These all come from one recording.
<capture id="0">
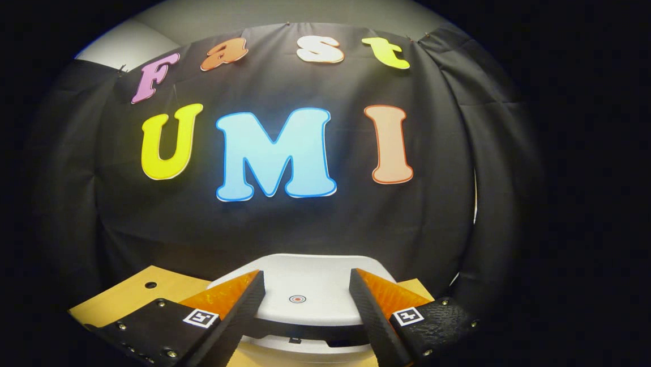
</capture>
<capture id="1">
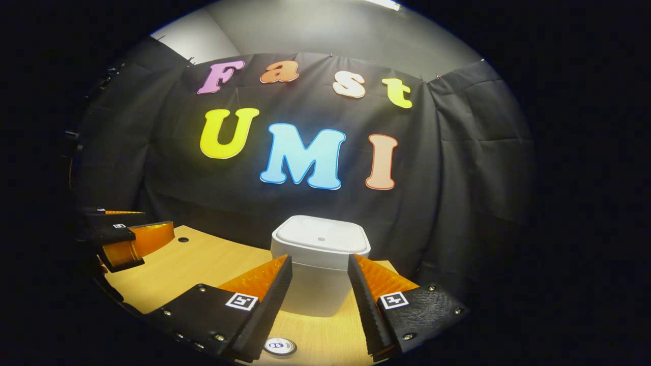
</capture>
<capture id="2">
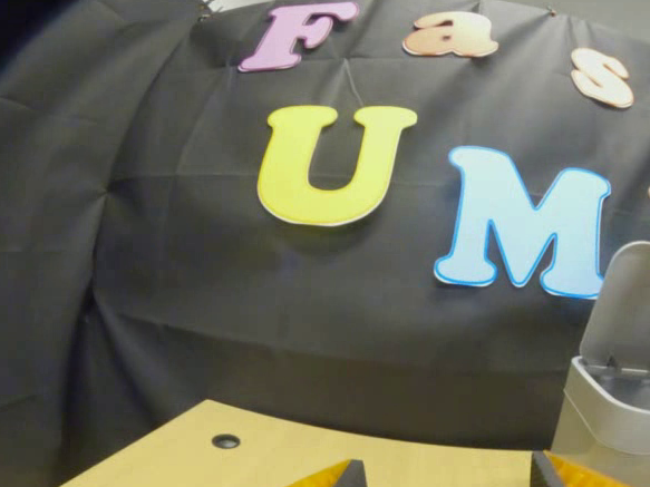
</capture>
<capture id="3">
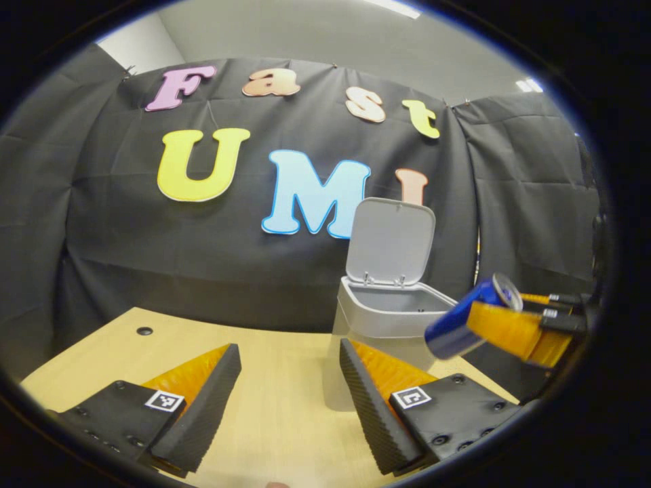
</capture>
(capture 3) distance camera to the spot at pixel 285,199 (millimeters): 689
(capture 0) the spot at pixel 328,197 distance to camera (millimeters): 513
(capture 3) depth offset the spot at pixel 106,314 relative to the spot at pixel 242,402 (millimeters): 191
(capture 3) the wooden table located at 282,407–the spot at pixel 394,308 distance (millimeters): 372
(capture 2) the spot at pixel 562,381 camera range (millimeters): 539
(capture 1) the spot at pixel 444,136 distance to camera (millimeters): 689
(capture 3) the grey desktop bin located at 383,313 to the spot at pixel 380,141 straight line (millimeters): 762
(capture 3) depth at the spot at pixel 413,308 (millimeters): 487
